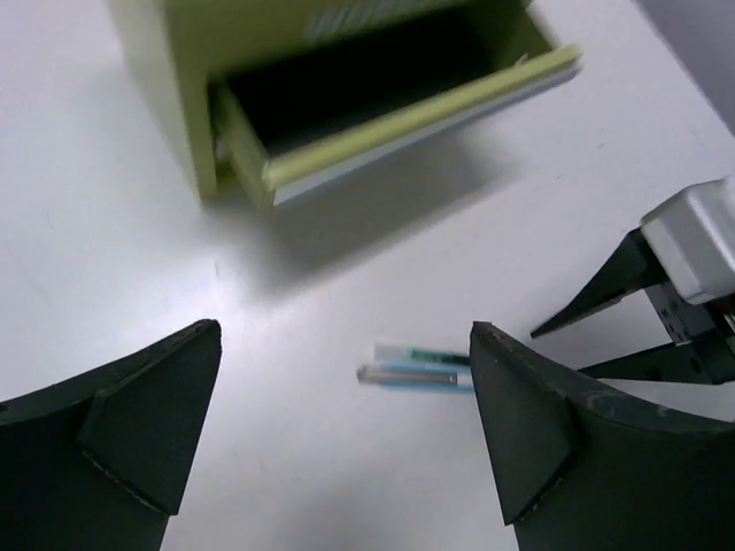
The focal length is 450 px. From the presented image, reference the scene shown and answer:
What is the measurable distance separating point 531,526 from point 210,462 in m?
0.274

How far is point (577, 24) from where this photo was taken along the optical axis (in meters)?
0.526

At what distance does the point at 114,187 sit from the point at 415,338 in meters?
0.268

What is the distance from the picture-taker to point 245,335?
1.129 ft

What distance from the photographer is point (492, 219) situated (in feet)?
1.395

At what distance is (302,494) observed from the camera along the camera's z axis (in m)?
0.325

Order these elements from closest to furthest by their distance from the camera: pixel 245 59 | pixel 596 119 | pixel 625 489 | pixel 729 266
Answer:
pixel 625 489 < pixel 729 266 < pixel 245 59 < pixel 596 119

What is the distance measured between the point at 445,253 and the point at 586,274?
0.148 metres

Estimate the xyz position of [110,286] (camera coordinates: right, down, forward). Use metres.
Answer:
(-0.183, 0.005, 0.330)

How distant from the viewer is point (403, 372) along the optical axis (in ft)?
1.199

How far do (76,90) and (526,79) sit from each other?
0.347 m

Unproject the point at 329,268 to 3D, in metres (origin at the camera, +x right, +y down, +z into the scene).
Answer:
(-0.025, -0.010, 0.374)

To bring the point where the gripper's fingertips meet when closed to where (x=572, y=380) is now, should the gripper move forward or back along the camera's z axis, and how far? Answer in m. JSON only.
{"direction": "back", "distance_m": 0.057}

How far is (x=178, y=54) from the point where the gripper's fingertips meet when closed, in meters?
0.158

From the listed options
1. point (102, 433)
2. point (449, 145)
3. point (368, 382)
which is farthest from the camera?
point (449, 145)

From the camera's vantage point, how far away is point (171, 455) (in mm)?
111

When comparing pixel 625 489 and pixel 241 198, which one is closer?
pixel 625 489

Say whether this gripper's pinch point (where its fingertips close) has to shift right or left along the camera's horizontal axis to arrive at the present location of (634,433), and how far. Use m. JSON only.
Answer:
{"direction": "right", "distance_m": 0.042}

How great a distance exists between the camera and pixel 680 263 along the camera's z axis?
0.175m

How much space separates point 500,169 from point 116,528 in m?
0.431

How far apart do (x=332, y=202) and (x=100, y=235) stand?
18.3 cm

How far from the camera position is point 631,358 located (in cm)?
25.5

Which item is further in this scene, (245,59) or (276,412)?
(276,412)

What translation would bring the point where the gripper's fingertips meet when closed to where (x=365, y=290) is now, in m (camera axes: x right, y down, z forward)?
(0.011, -0.007, 0.227)

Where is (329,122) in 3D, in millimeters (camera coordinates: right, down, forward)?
(-20, -108, 310)

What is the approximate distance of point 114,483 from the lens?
0.280ft
